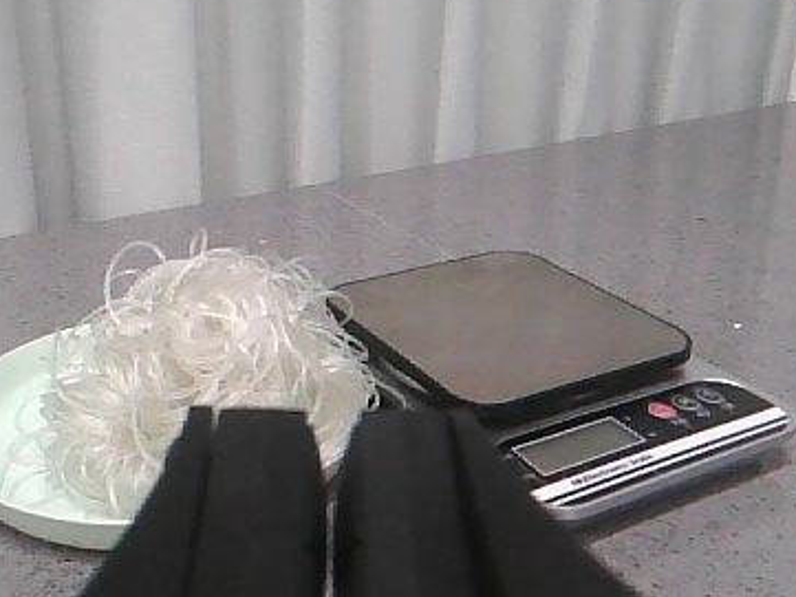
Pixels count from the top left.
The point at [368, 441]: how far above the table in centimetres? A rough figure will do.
20

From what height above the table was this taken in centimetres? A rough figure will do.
26

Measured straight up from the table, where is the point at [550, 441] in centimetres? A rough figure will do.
2

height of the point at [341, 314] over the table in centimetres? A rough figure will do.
4

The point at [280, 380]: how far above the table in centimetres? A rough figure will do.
6

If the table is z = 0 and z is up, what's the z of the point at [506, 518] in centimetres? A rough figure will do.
20

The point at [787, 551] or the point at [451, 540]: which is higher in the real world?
point at [451, 540]

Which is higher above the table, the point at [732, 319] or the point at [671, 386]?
point at [671, 386]

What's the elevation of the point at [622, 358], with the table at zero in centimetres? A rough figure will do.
4

